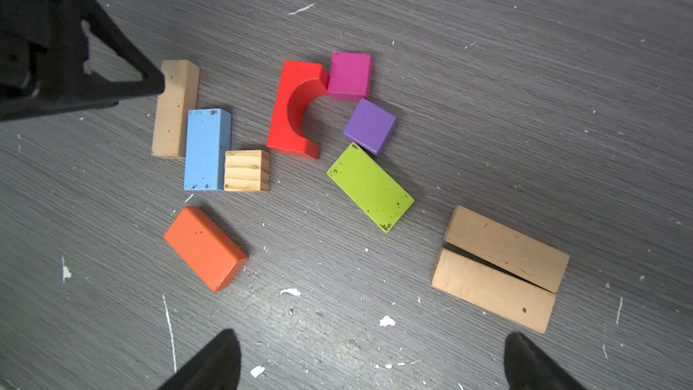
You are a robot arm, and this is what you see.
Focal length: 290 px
If you convert top-origin pixel y to y-up coordinates using y' = height - y, which has the larger y', the purple block seen at (371, 125) or the tan plank seen at (527, 258)?
Answer:
the purple block
Which side of the tan plank seen at (527, 258) is the inner side, facing the purple block seen at (371, 125), in the image, left or right?
Answer:
left
Scanning the photo from right to left, which object comes up first: the orange block seen at (214, 256) or the magenta cube seen at (352, 67)?
Answer:
the magenta cube
Compared with the purple block seen at (371, 125), which side edge of the frame is the tan plank seen at (527, 258) farther from, right or left?
Answer:
left
To find the orange block seen at (214, 256) in the image after spotting the magenta cube seen at (352, 67), should I look left or right?
Answer:
left
